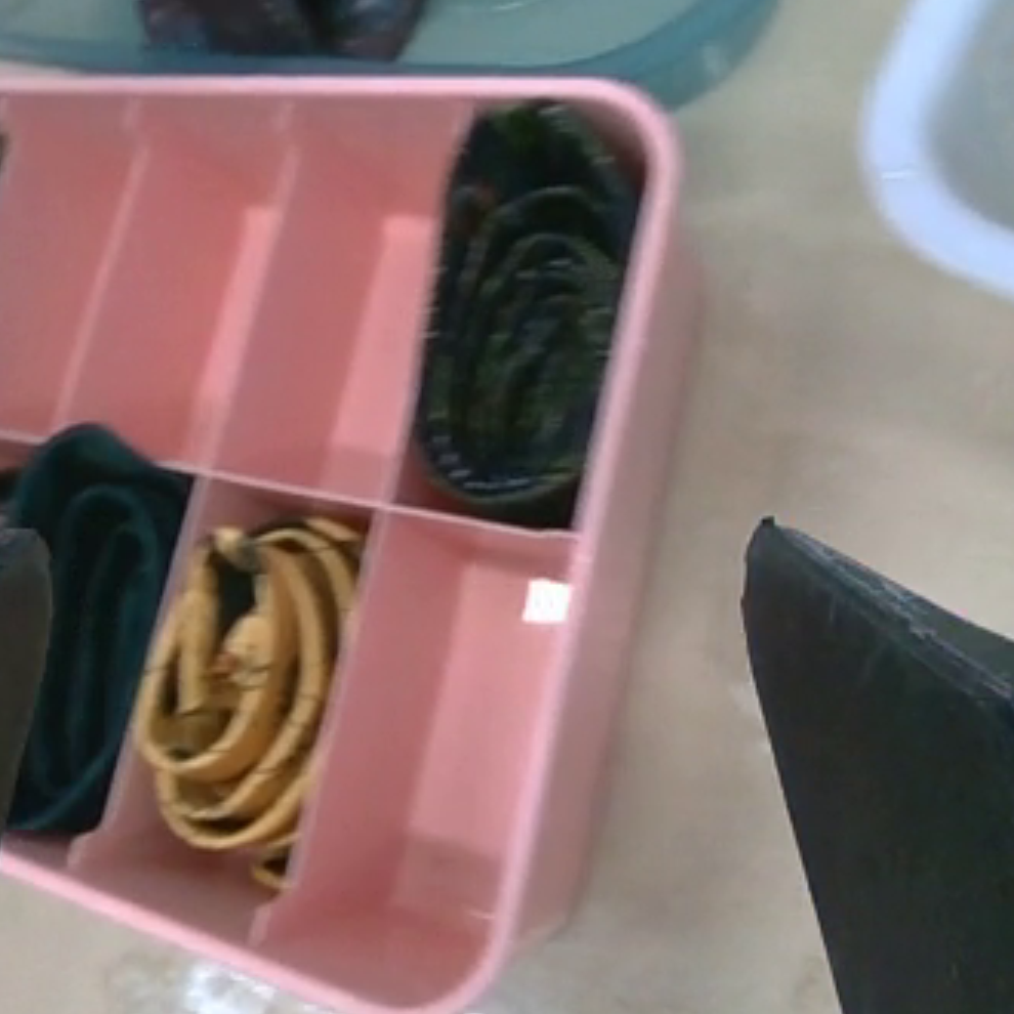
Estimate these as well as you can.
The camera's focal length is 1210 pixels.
Q1. Tell me how far into the scene the black coil at (526,296) sits, measured from the camera.
A1. 0.325 m

Q2. Give a pixel on a gold coil, and its distance along the optical axis in m.
A2. (259,680), 0.313 m

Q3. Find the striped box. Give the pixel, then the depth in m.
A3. Not found

